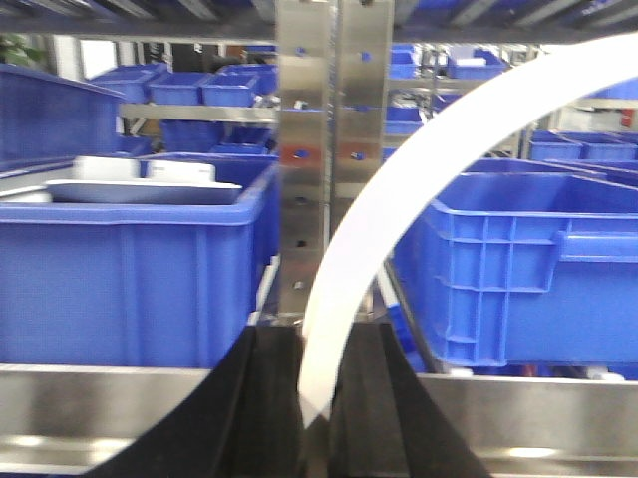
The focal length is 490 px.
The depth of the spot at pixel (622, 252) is 18.2in.
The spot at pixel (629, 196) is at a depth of 25.8in.
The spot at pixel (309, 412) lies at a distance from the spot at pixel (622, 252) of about 18.5in.
